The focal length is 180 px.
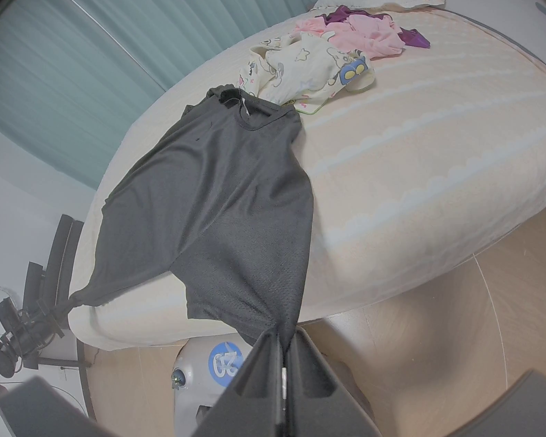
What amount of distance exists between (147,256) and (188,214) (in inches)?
4.06

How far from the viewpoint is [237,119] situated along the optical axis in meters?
0.283

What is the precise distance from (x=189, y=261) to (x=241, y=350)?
23.8cm

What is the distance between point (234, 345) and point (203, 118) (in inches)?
19.18

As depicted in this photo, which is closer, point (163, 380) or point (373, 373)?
point (373, 373)

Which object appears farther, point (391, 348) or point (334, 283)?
point (391, 348)

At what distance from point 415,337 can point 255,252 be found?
1.763 feet

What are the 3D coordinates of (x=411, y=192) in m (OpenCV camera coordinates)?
(0.125, -0.026, 0.137)

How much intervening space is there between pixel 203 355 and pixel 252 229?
354mm

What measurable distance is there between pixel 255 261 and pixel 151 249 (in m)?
0.194

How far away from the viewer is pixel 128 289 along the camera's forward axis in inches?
9.51

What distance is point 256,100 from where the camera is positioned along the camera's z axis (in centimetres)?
25.5

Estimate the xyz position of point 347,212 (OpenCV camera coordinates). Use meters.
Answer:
(0.068, -0.006, 0.154)

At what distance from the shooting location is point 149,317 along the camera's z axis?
0.712ft

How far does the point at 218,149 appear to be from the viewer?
10.44 inches

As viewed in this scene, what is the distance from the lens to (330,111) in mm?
224

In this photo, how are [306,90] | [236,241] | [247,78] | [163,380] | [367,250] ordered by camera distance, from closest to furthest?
[367,250], [236,241], [306,90], [247,78], [163,380]

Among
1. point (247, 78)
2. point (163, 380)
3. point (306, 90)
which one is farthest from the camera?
point (163, 380)

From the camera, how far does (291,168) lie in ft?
0.578

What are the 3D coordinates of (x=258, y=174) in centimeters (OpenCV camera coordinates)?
(-1.6, -4.8, 19.5)

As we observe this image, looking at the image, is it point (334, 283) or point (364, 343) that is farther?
point (364, 343)

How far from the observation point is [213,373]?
0.281 metres

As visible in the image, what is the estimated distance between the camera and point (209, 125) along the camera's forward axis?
1.072 feet
